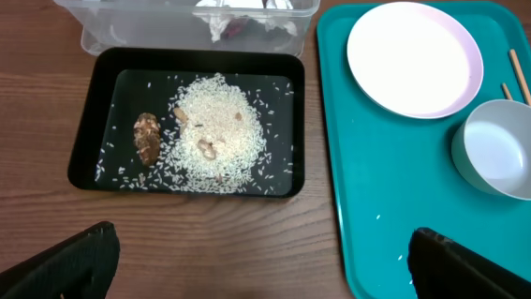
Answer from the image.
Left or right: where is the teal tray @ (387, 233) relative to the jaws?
Right.
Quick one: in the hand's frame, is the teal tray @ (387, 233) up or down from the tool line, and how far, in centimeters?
Down: 19.6 cm.
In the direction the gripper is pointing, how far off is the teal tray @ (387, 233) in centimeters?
19.9 cm.
